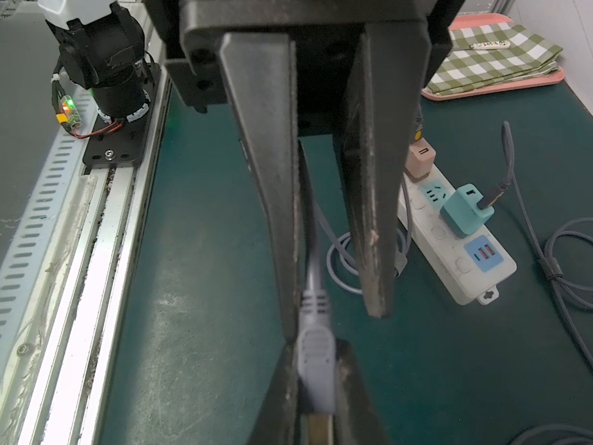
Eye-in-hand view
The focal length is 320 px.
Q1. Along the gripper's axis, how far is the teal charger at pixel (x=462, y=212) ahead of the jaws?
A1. 25.6 centimetres

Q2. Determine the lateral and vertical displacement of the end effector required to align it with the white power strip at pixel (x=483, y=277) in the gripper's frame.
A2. 19.1 centimetres right; 16.9 centimetres down

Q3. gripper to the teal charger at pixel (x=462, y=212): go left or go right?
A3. right

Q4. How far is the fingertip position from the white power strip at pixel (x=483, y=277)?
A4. 33.7 centimetres

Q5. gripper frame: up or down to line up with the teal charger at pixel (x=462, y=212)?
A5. down

